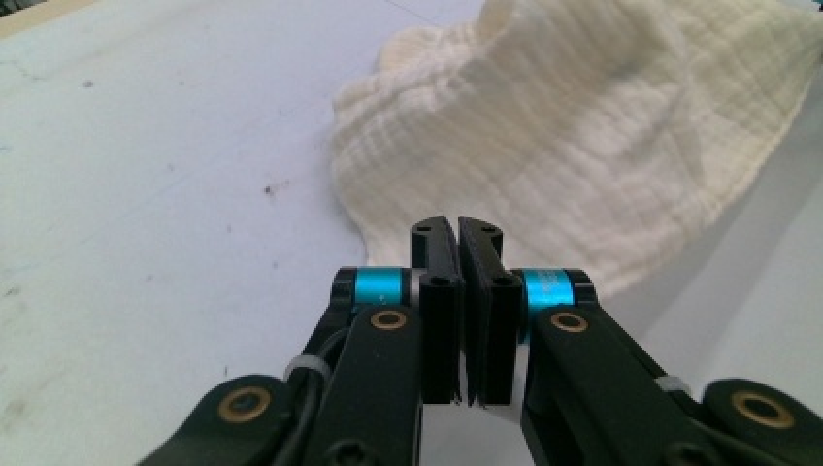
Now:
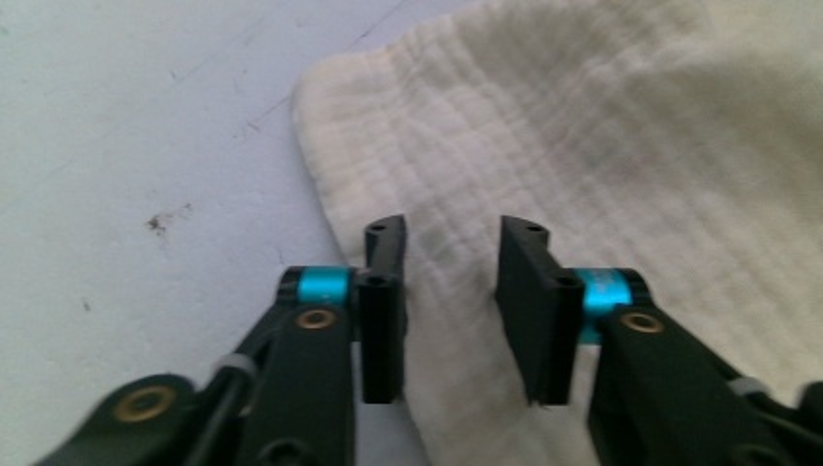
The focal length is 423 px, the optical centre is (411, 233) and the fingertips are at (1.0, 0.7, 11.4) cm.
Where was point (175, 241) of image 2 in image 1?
[280, 200]
